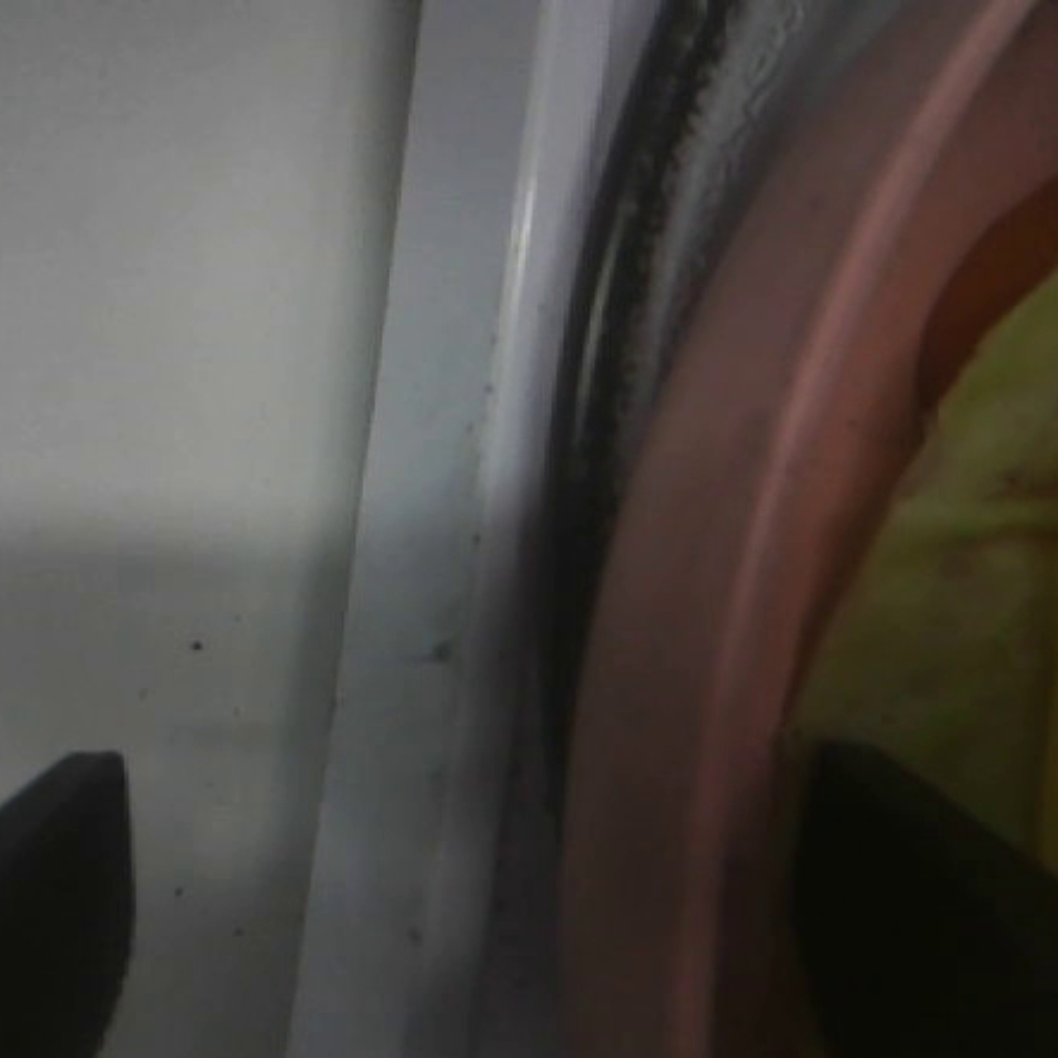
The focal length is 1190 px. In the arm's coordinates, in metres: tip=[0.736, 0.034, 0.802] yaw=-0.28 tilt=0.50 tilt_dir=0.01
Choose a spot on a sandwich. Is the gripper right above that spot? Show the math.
Sandwich: pixel (999, 526)
Going straight down, the gripper lands at: (452, 828)
Gap right in the image ≈ 0.046 m
Gap up in the image ≈ 0.033 m
Image right, in the arm's axes = (cos(yaw), sin(yaw)) = (cos(-0.28), sin(-0.28)) = (0.961, -0.276)
Image up, in the arm's axes = (-sin(yaw), cos(yaw)) = (0.276, 0.961)
Move = gap right × image right + gap up × image up = 0.046 × (0.961, -0.276) + 0.033 × (0.276, 0.961) = (0.053, 0.019) m
Target = tip + move = (0.736, 0.034) + (0.053, 0.019) = (0.789, 0.053) m
Length of the move = √(0.053² + 0.019²) = 0.056 m
Lined up (within 0.02 m)? 0.056 ≥ 0.02, so no
